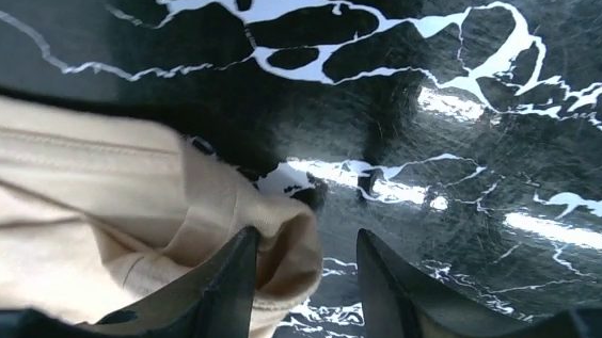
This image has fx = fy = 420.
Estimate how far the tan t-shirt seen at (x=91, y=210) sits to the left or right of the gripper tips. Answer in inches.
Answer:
left 3.3 inches
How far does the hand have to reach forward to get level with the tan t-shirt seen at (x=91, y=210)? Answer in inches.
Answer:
0.6 inches
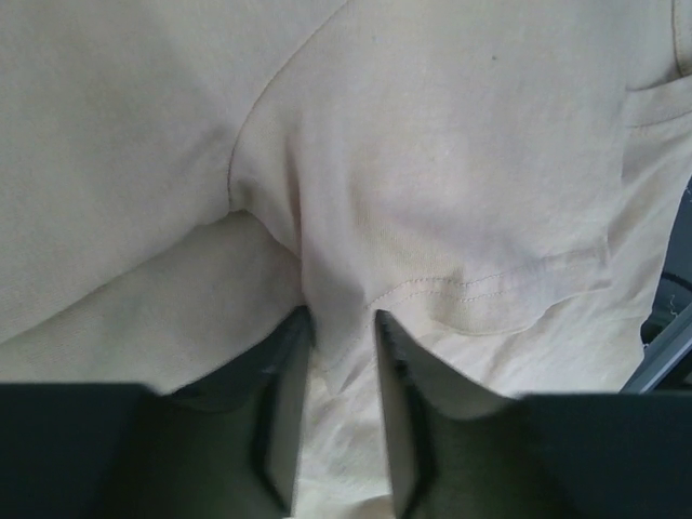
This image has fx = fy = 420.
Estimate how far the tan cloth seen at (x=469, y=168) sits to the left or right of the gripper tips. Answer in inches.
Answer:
right 1.9 inches
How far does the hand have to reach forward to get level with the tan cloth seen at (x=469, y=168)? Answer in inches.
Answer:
2.0 inches
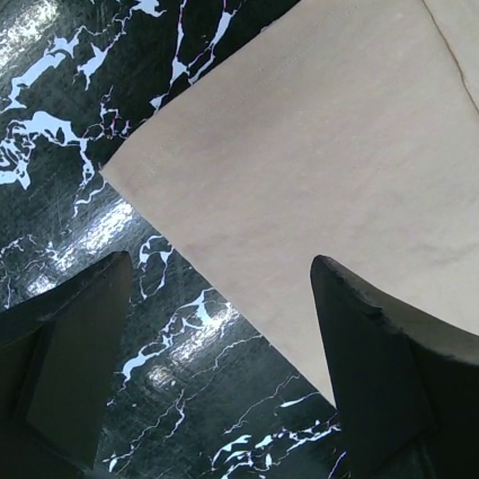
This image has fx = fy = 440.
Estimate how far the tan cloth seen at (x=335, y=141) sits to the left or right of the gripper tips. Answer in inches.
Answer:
right 2.6 inches
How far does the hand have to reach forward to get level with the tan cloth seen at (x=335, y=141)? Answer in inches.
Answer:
4.6 inches
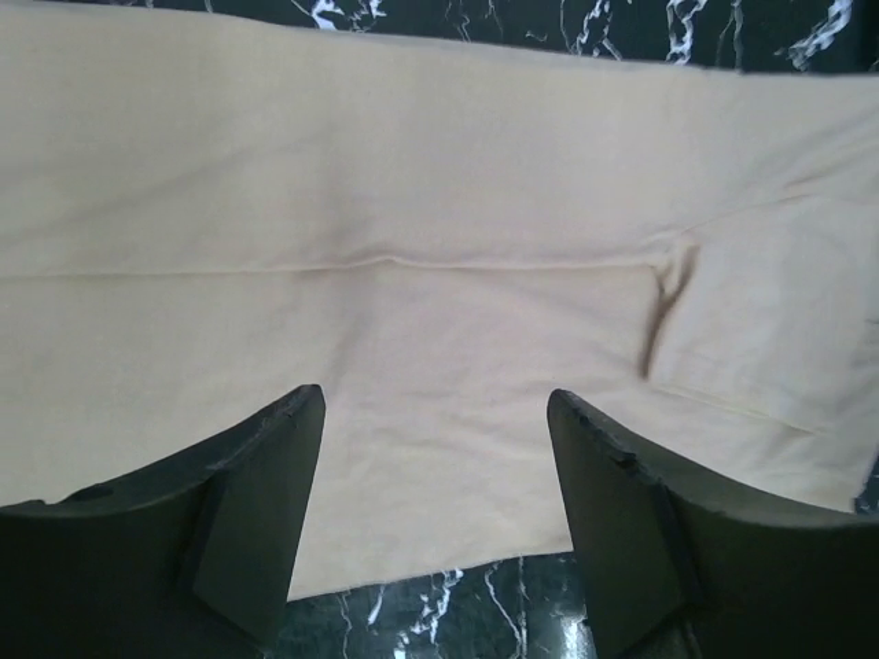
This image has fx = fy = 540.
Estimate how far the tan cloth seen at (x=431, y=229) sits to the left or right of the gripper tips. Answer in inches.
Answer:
left 0.2 inches
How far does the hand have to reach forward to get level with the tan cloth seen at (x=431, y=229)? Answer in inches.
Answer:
6.6 inches
